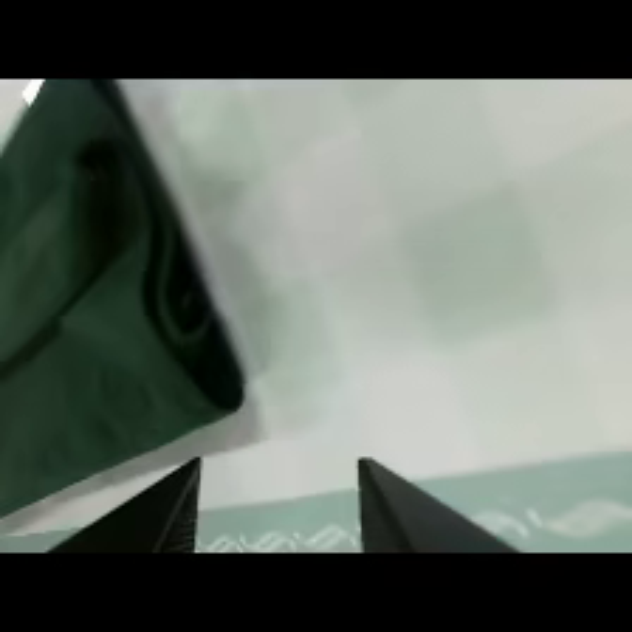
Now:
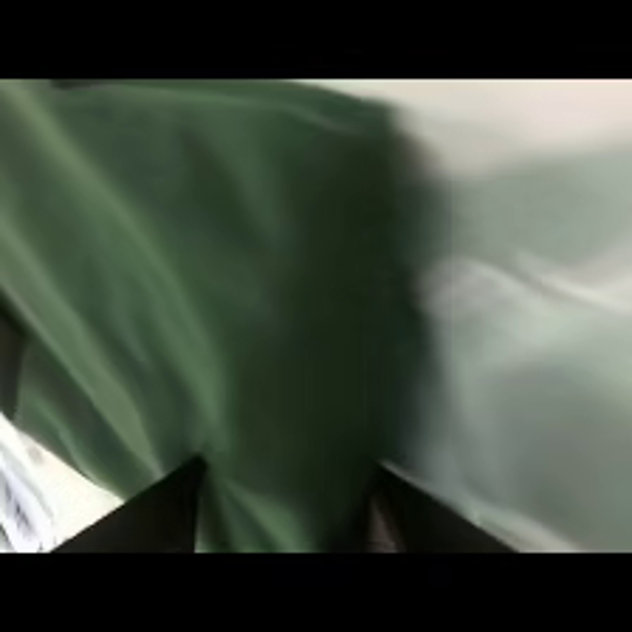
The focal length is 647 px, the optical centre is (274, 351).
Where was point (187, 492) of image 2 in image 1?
on the gripper
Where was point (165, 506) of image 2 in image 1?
on the gripper
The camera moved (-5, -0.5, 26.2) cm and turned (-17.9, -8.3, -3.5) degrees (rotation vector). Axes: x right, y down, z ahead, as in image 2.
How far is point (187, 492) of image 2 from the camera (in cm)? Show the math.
Match in image 1: it moves with the camera, so can't triangulate
Depth by eye ≈ 17.1 cm
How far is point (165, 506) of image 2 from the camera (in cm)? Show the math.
Match in image 1: it moves with the camera, so can't triangulate
Depth by eye ≈ 15.5 cm
